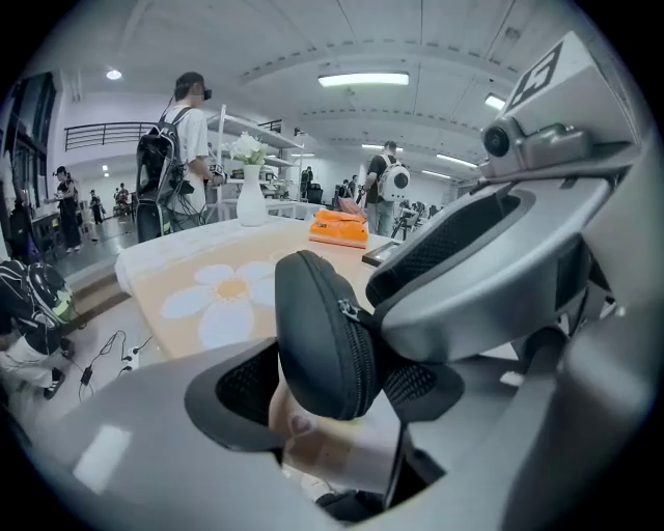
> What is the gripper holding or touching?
A dark zippered case
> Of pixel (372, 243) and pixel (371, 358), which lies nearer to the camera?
pixel (371, 358)
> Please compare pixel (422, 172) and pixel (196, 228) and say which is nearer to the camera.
pixel (196, 228)
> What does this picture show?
A wide fisheye view from a gripper in a large bright indoor space, with a table covered by a flower-patterned cloth, a white vase of flowers, and people wearing backpacks in the background.
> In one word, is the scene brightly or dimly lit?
Brightly
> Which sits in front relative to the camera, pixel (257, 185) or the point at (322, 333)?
point at (322, 333)
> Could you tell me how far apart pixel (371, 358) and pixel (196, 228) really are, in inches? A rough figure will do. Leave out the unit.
24
